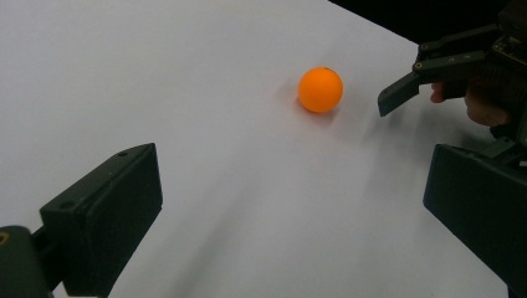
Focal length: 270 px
> Give your best guess for how wide the orange ping-pong ball is. In cm, please.
3.7 cm
> What's the depth of the orange ping-pong ball in this frame (cm)?
22.8 cm
